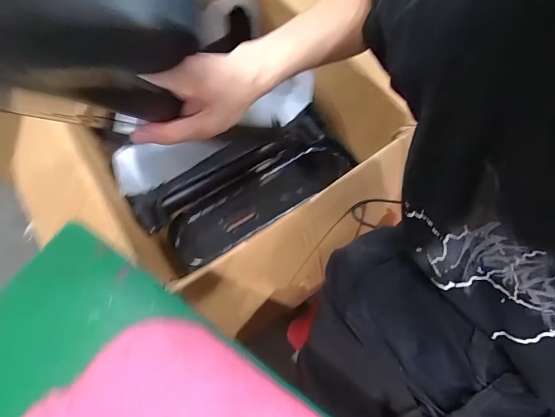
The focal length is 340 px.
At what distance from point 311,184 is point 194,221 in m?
0.321

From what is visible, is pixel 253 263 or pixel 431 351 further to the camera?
pixel 253 263

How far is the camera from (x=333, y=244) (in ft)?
2.077

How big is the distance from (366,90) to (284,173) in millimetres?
284

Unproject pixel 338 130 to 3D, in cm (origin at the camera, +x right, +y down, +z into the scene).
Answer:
(16.1, -20.7, 90.5)

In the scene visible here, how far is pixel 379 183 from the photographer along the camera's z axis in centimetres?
63.0

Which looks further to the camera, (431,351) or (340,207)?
(340,207)

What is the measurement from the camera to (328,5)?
34.0 centimetres

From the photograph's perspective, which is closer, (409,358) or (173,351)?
(173,351)

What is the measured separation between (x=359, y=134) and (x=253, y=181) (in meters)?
0.314

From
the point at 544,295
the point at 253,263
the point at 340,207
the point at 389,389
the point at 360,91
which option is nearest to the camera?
the point at 544,295

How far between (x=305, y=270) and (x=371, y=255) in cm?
22.0

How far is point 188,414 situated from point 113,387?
54 mm

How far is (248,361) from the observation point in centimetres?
24.5

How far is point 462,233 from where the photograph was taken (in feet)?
1.006

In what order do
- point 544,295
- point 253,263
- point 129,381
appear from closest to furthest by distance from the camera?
point 129,381 → point 544,295 → point 253,263

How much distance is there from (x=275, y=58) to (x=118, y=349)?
27.3 cm

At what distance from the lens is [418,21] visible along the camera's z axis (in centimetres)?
27.5

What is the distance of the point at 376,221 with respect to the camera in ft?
2.306

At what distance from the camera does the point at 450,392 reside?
0.401 m

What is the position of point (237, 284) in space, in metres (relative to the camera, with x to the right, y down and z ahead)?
(-0.064, 0.121, 0.536)

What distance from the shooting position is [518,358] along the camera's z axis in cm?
33.8

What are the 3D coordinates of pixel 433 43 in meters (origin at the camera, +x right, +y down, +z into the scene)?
(0.122, -0.130, 0.272)
